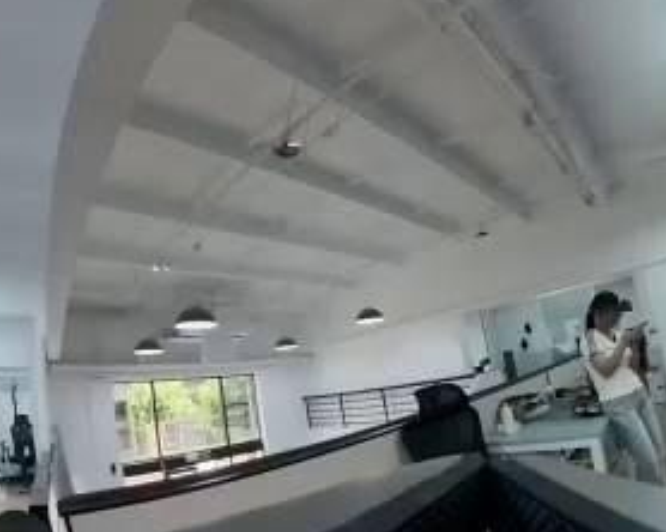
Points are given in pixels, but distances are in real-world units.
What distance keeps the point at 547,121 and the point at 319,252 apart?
4.33 metres

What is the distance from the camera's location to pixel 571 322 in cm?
481.7

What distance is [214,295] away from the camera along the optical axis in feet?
23.68

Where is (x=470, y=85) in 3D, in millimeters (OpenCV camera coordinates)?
(1136, -1690, 2966)

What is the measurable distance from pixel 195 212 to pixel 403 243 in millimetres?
3519

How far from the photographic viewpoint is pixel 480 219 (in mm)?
5992

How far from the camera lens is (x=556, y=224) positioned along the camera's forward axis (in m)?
5.05

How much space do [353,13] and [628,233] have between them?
4.83 m

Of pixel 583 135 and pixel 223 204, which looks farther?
pixel 223 204

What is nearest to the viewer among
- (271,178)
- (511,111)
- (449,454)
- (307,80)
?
(449,454)

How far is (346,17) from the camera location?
2.43 m

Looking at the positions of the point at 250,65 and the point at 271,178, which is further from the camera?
the point at 271,178

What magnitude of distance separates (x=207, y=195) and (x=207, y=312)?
1.43 metres

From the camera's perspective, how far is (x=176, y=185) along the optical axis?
4.56 metres

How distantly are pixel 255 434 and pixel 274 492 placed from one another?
5592 millimetres

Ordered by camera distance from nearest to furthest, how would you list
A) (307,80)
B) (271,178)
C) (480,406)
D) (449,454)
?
(449,454) < (480,406) < (307,80) < (271,178)

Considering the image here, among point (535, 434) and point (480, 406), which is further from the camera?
point (480, 406)

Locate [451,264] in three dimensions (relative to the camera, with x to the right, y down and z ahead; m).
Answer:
(2.094, -0.033, 6.324)

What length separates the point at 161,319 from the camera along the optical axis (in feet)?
22.37

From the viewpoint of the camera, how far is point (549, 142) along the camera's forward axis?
3.26m

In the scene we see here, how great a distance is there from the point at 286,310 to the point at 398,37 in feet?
19.42

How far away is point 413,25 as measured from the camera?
2414mm

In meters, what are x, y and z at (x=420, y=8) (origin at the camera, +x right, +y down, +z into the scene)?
(0.420, -1.637, 2.013)
